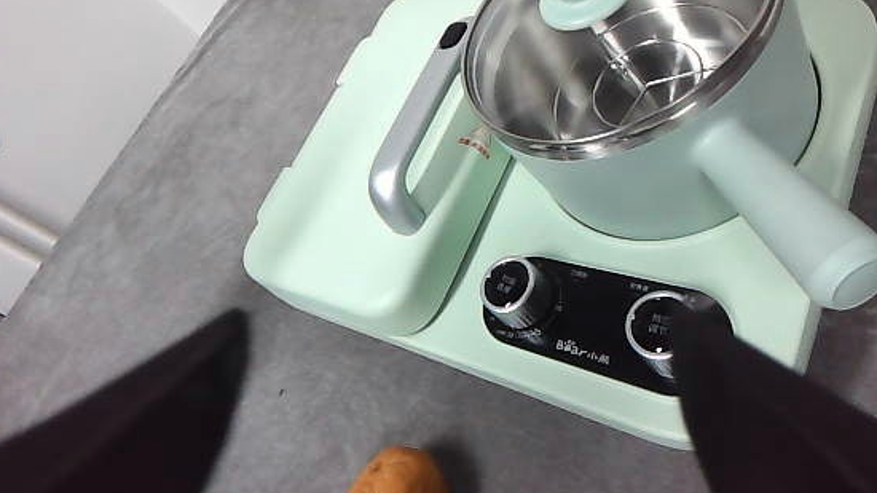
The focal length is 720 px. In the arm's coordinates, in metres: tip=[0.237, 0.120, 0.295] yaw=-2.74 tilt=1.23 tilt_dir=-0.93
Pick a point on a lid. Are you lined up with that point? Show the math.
Lid: at (624, 23)
Going straight down, the gripper lands: below the picture
Gap right in the picture ~ 0.018 m
Gap up in the picture ~ 0.219 m
Picture right, in the arm's axes = (cos(yaw), sin(yaw)) = (cos(-2.74), sin(-2.74)) = (-0.920, -0.391)
Picture up, in the arm's axes = (-sin(yaw), cos(yaw)) = (0.391, -0.920)
Move = gap right * picture right + gap up * picture up = 0.018 * (-0.920, -0.391) + 0.219 * (0.391, -0.920) = (0.069, -0.209) m
New position = tip + move = (0.237, 0.120) + (0.069, -0.209) = (0.306, -0.089) m
Length of the move = sqrt(0.069**2 + (-0.209)**2) = 0.220 m
Lined up (within 0.02 m)? 0.220 >= 0.02, so no
